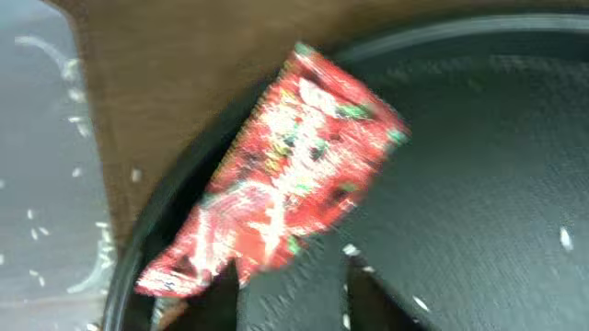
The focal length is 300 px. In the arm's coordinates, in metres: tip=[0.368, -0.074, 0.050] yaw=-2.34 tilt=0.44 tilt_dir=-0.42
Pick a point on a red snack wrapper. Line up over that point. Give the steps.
Red snack wrapper: at (322, 130)
Spot straight below the gripper: (308, 235)
Error right in the picture: about 0.006 m
Error up in the picture: about 0.048 m
Picture right, in the arm's axes = (cos(yaw), sin(yaw)) = (cos(-2.34), sin(-2.34)) = (-0.696, -0.718)
Picture up, in the arm's axes = (-sin(yaw), cos(yaw)) = (0.718, -0.696)
Move = error right * picture right + error up * picture up = 0.006 * (-0.696, -0.718) + 0.048 * (0.718, -0.696) = (0.030, -0.038) m
New position = tip + move = (0.368, -0.074) + (0.030, -0.038) = (0.398, -0.112) m
Length of the move = sqrt(0.030^2 + (-0.038)^2) = 0.048 m
Lined up before moving (within 0.02 m)? 0.048 >= 0.02, so no
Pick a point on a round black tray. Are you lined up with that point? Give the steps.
Round black tray: at (467, 226)
Spot straight below the gripper: (308, 235)
Error right in the picture: about 0.074 m
Error up in the picture: about 0.004 m
Picture right, in the arm's axes = (cos(yaw), sin(yaw)) = (cos(-2.34), sin(-2.34)) = (-0.696, -0.718)
Picture up, in the arm's axes = (-sin(yaw), cos(yaw)) = (0.718, -0.696)
Move = error right * picture right + error up * picture up = 0.074 * (-0.696, -0.718) + 0.004 * (0.718, -0.696) = (-0.049, -0.056) m
New position = tip + move = (0.368, -0.074) + (-0.049, -0.056) = (0.319, -0.130) m
Length of the move = sqrt((-0.049)^2 + (-0.056)^2) = 0.074 m
Lined up (within 0.02 m)? 0.074 >= 0.02, so no
